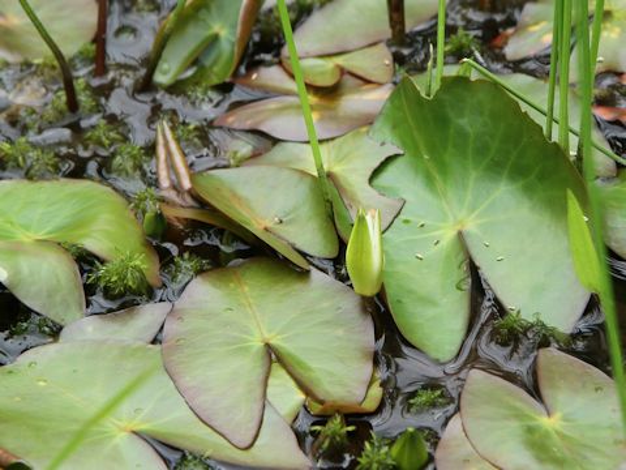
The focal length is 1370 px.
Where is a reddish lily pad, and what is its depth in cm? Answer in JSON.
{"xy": [262, 334], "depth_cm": 49.5}
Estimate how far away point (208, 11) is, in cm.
62.3
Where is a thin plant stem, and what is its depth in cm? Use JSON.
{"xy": [429, 71], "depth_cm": 53.8}
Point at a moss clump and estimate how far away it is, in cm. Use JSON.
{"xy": [526, 329], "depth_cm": 50.2}
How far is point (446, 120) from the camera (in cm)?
53.3
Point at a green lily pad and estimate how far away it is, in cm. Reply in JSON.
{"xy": [474, 213], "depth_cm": 52.1}
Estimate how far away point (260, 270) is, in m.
0.524
